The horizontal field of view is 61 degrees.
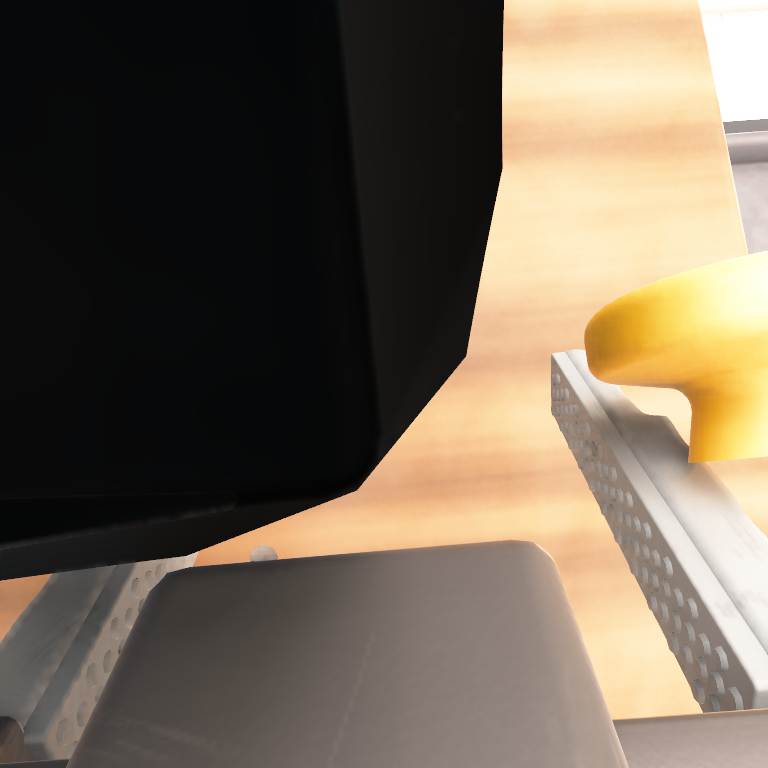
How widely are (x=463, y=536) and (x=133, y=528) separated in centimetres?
16.4

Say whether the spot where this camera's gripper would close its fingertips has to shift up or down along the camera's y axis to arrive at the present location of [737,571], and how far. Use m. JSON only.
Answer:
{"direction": "down", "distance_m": 0.021}

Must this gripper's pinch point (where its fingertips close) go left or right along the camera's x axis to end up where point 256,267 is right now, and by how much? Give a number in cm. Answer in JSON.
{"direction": "left", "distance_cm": 2.6}

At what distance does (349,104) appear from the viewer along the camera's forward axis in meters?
0.116

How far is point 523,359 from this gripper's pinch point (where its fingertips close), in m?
0.066

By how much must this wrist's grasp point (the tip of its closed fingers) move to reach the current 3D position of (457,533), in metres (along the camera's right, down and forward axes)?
(0.021, 0.044, 0.038)

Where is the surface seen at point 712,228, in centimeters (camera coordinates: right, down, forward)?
(11.4, -5.4, 22.6)

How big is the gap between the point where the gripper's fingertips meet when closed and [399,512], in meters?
0.053

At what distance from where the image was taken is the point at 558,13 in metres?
0.237

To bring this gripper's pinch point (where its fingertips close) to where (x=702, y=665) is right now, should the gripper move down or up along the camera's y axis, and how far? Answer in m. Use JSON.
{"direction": "down", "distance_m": 0.033}

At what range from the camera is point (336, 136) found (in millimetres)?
121

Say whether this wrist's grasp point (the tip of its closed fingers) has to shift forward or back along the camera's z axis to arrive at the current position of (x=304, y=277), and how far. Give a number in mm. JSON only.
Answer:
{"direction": "back", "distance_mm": 48}

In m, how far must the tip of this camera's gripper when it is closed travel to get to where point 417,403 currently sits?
0.131

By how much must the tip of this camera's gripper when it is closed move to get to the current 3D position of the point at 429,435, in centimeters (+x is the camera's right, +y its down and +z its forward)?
(1.3, 1.3, 4.2)

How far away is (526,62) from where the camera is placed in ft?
0.765

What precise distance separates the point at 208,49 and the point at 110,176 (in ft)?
0.104

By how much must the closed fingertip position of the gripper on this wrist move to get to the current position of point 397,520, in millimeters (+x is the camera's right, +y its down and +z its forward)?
(2, 40, 38)

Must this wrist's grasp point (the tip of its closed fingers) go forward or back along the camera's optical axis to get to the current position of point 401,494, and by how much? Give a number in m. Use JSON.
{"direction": "forward", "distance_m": 0.039}

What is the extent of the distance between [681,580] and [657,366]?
0.099 ft

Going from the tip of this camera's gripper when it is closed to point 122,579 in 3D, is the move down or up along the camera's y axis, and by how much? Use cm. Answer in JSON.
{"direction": "down", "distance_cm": 2.7}
